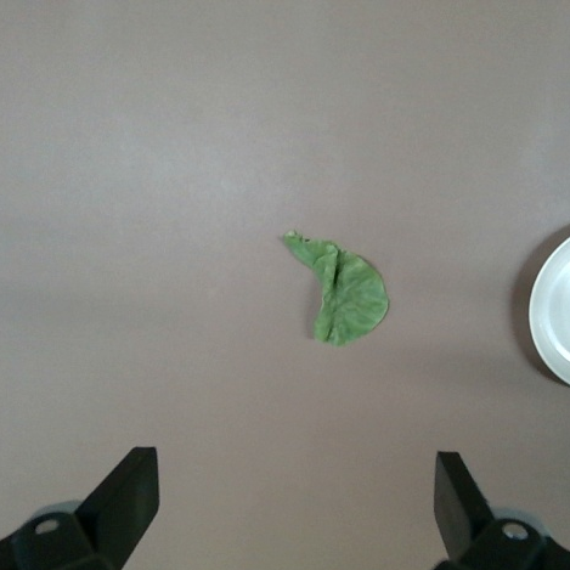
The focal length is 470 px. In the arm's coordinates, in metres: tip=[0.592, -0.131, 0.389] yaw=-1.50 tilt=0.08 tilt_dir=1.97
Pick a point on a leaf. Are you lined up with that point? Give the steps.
Leaf: at (354, 303)
Spot straight below the gripper: (343, 312)
Offset right in the image: about 0.013 m
Offset up in the image: about 0.011 m
Image right, in the arm's axes = (cos(yaw), sin(yaw)) = (cos(-1.50), sin(-1.50)) = (0.071, -0.997)
Image up, in the arm's axes = (-sin(yaw), cos(yaw)) = (0.997, 0.071)
Move = offset right * image right + offset up * image up = 0.013 * (0.071, -0.997) + 0.011 * (0.997, 0.071) = (0.012, -0.012) m
Goal = tip + move = (0.592, -0.131) + (0.012, -0.012) = (0.604, -0.143) m
Distance to move = sqrt(0.012^2 + (-0.012)^2) = 0.017 m
Lined up (within 0.02 m)? 0.017 < 0.02, so yes
